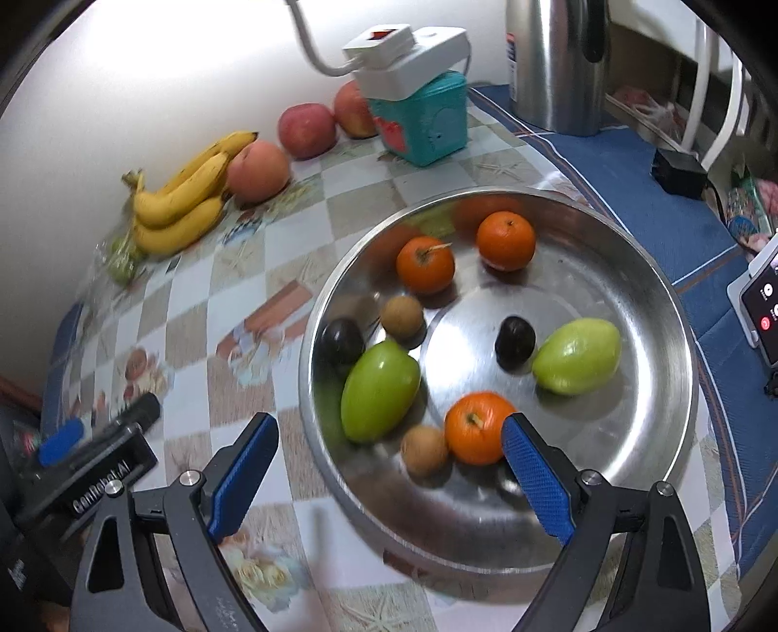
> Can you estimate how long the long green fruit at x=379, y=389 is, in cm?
5.5
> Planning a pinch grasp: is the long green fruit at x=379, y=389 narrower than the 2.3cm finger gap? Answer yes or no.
No
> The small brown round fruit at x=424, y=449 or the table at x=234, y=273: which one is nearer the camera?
small brown round fruit
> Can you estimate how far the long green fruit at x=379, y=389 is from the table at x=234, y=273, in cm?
19.6
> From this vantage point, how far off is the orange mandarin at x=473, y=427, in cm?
12.7
